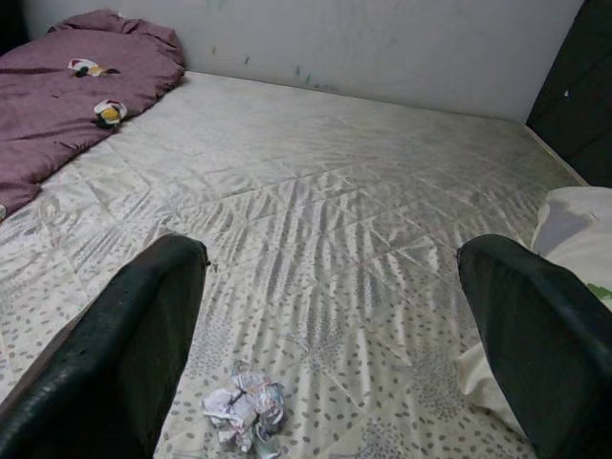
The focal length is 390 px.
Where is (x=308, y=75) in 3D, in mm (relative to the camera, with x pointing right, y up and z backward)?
(11, 529, -1368)

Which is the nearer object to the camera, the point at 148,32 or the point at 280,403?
the point at 280,403

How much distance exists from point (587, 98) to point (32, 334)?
1.358 metres

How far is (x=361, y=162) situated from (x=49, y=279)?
69.4cm

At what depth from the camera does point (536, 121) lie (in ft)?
4.230

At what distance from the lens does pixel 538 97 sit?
1.298 m

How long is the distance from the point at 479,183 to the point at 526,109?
587 millimetres

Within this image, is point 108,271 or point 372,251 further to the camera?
point 372,251

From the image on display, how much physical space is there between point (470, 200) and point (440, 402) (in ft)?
1.784

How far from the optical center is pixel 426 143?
1.116 m

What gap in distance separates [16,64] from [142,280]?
1.336m

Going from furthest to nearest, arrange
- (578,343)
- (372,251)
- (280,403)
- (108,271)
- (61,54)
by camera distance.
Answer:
(61,54) > (372,251) > (108,271) > (280,403) > (578,343)

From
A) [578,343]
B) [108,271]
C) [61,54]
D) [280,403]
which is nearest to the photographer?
[578,343]

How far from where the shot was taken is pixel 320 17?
1.266 metres

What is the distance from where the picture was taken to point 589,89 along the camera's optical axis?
107.9 cm

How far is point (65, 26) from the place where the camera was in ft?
4.127

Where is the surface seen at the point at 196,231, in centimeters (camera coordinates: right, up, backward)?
(-18.8, -1.0, -67.5)

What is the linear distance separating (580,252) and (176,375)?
2.037 feet

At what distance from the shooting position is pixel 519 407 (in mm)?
79

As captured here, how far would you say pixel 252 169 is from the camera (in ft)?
2.855

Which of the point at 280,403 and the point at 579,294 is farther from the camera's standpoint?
the point at 280,403

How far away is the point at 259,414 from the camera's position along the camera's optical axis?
0.403m

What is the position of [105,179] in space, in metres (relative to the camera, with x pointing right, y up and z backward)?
(-0.398, 0.093, -0.777)
